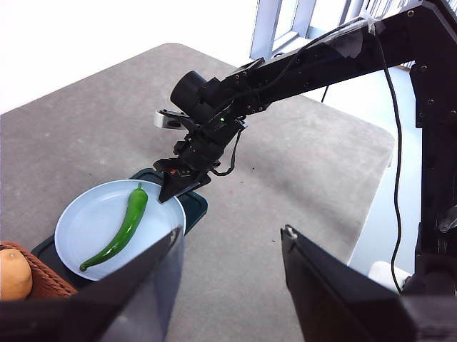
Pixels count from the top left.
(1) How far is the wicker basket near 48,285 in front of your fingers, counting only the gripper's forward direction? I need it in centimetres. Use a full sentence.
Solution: Along the tool axis, the wicker basket near 48,285 sits beyond the tool tip by 22.5cm.
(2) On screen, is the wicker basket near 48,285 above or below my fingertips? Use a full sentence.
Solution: In the photo, the wicker basket near 48,285 is below the fingertips.
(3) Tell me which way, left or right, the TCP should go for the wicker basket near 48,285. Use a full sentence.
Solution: The side of the gripper that the wicker basket near 48,285 is on is the left.
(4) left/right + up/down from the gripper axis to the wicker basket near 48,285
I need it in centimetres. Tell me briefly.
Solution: Move the gripper 23.8cm to the left and 21.2cm down.
